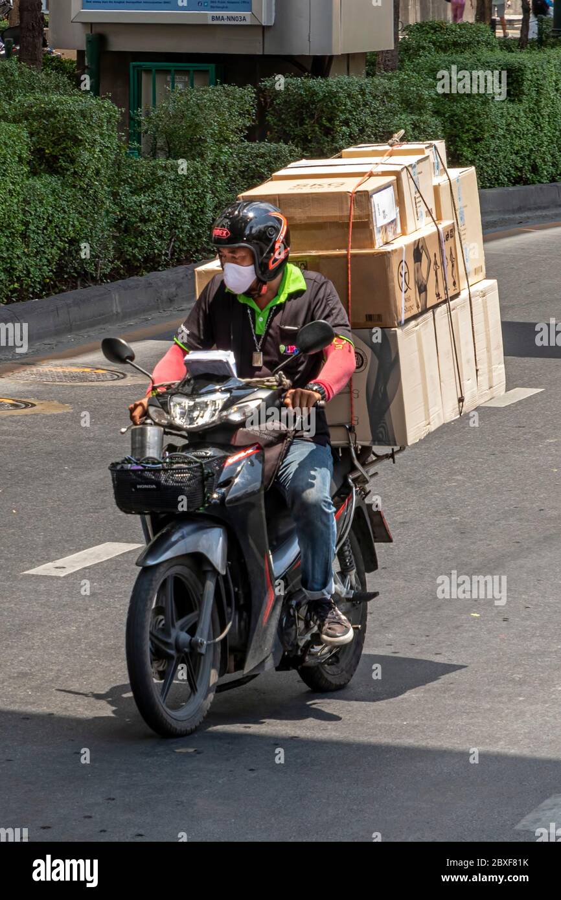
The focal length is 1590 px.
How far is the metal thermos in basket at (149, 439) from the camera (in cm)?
534.8
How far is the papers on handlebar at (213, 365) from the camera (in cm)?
545.3
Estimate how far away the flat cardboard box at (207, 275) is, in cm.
668.8
